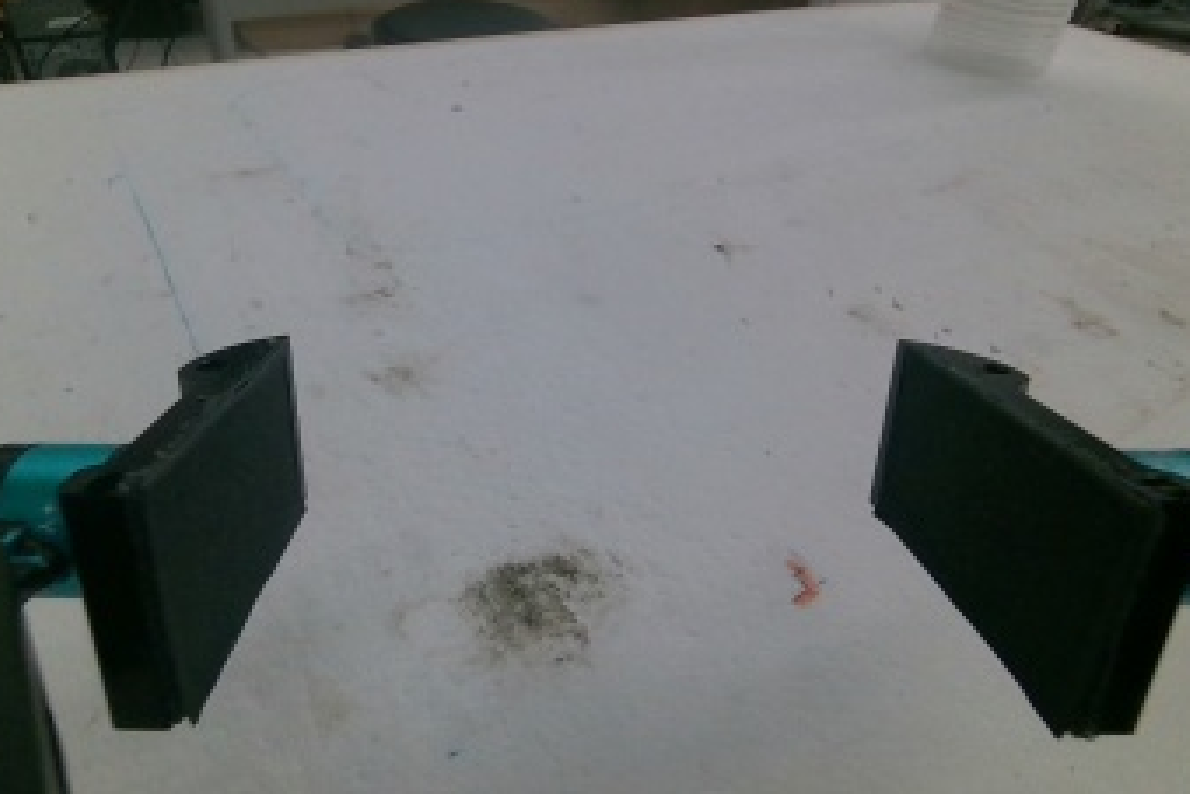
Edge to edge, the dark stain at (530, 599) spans 2.5 centimetres.
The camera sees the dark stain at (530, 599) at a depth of 15.0 centimetres.
